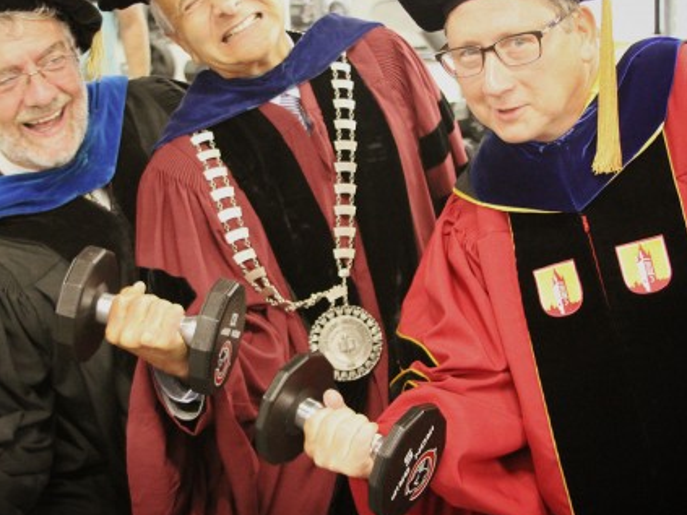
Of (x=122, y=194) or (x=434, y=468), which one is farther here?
(x=122, y=194)

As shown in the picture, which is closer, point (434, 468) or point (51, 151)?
point (434, 468)

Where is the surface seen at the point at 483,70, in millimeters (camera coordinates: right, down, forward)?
(261, -349, 2411)

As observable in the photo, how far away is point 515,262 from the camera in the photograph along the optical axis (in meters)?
2.52

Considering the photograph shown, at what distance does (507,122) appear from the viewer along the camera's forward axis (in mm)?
2458

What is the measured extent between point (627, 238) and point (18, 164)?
49.8 inches

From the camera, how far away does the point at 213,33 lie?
106 inches

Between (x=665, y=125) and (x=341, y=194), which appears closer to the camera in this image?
(x=665, y=125)

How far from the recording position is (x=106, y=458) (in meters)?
2.89

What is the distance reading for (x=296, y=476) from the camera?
9.78 ft

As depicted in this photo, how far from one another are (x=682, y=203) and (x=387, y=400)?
902 mm

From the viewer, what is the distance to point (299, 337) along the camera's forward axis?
2.87 metres

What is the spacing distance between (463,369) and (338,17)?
95 centimetres

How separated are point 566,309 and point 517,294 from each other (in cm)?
10

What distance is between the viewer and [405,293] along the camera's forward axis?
9.96ft

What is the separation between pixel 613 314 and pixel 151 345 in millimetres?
888

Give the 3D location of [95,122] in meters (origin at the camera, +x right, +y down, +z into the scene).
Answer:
(-0.54, -0.29, 2.83)

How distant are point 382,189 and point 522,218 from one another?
1.64ft

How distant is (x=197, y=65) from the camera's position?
9.36 ft

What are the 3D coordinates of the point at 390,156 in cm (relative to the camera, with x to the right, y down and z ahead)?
(11, -23, 294)

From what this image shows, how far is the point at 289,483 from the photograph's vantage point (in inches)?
117
